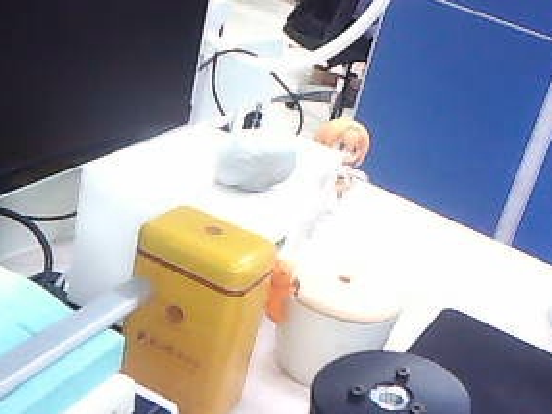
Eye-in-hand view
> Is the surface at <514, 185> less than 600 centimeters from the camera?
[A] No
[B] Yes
[B] Yes
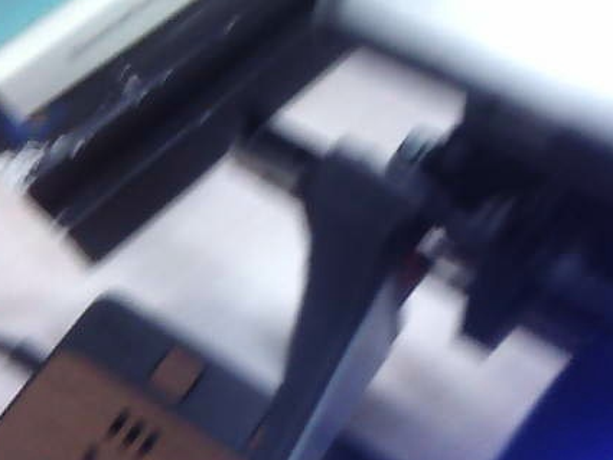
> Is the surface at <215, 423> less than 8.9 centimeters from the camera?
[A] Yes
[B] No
[B] No
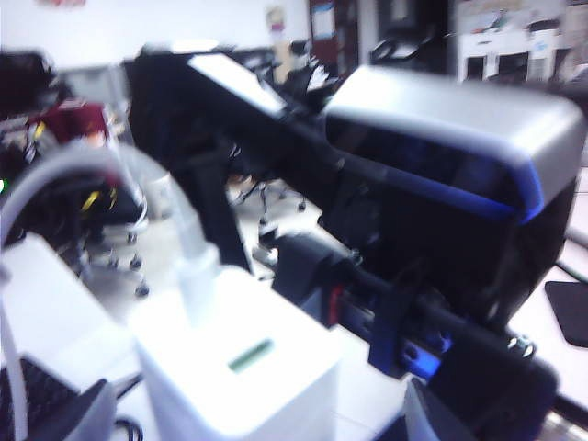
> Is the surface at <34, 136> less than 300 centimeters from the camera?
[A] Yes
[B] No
[A] Yes
